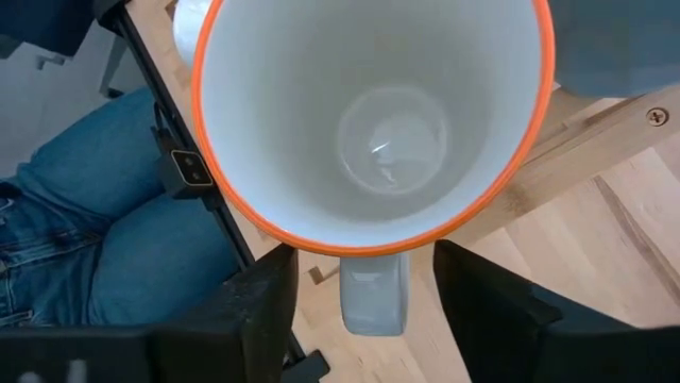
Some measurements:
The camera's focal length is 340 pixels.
- depth reading for the orange lip located at (315, 246): 7.9 centimeters
- required lateral move for the orange lip located at (315, 246): left
- the white handle located at (374, 277) camera distance: 9.1 centimeters
- Image-frame vertical shift to point the fingers at the orange lip located at (315, 246): up
